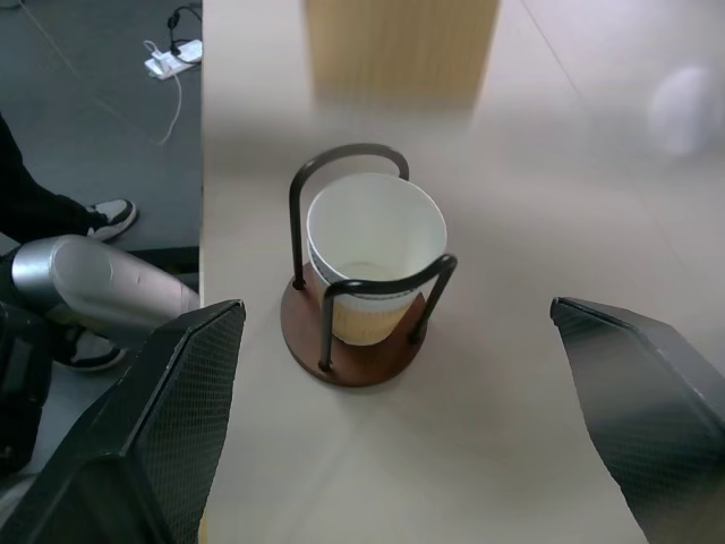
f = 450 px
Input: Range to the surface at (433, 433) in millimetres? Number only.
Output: 285
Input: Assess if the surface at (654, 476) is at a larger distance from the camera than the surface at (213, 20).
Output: no
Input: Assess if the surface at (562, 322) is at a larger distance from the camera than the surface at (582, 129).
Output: no
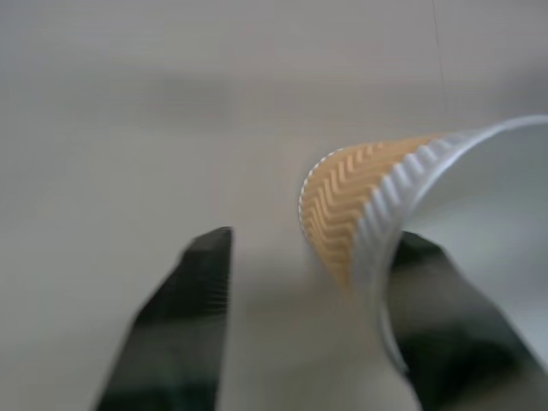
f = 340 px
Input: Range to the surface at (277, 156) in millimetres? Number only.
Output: 158
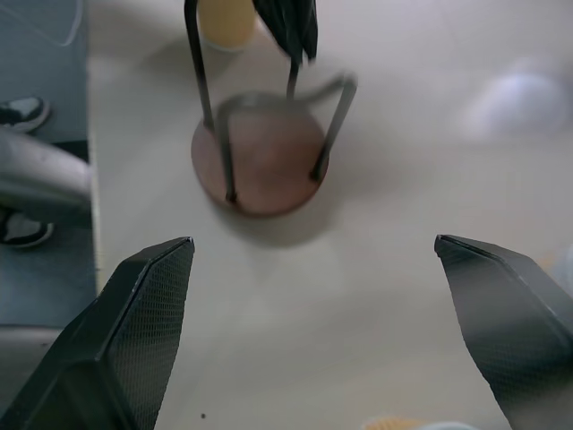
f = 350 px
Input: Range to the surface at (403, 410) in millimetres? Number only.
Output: 247
